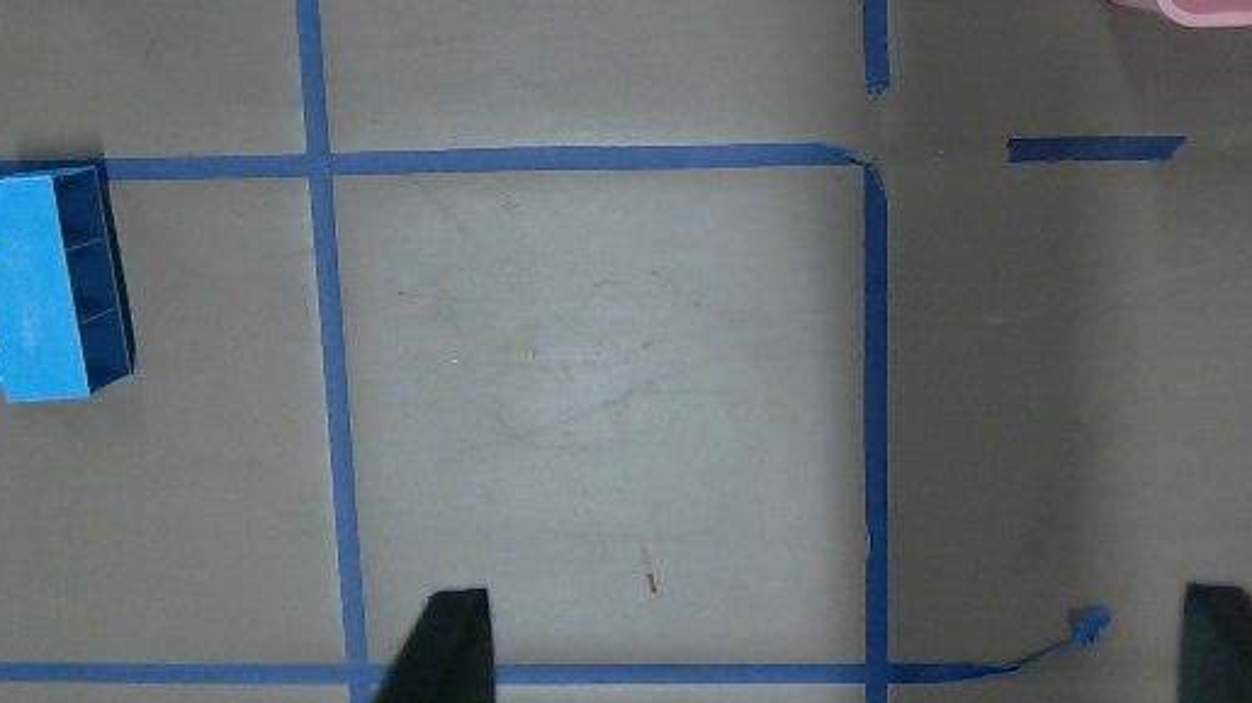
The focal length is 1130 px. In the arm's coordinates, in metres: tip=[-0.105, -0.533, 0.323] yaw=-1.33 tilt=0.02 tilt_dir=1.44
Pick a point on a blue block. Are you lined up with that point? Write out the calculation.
Blue block: at (47, 283)
Where the gripper would land: (807, 248)
Gap right in the picture: about -0.314 m
Gap up in the picture: about -0.003 m
Picture right, in the arm's axes = (cos(yaw), sin(yaw)) = (cos(-1.33), sin(-1.33)) = (0.238, -0.971)
Picture up, in the arm's axes = (-sin(yaw), cos(yaw)) = (0.971, 0.238)
Move = gap right * picture right + gap up * picture up = -0.314 * (0.238, -0.971) + (-0.003) * (0.971, 0.238) = (-0.078, 0.304) m
New position = tip + move = (-0.105, -0.533) + (-0.078, 0.304) = (-0.183, -0.229) m
Distance to move = sqrt((-0.078)^2 + 0.304^2) = 0.314 m
Lined up (within 0.02 m)? 0.314 >= 0.02, so no
